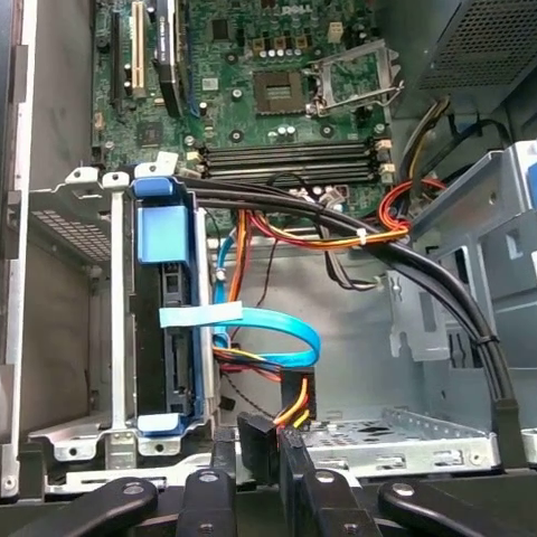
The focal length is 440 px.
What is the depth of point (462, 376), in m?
0.271
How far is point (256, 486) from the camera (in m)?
0.167
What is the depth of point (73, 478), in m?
0.171
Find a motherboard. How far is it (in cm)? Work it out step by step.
Pixel: (265, 92)
Edge pixels: (94, 107), (384, 107)
Apparent size = 384 - 94 = 290 px
Real size ≈ 24.4 cm
Distance = focal length * real size / apparent size = 440 * 24.4 / 290 = 37.0 cm
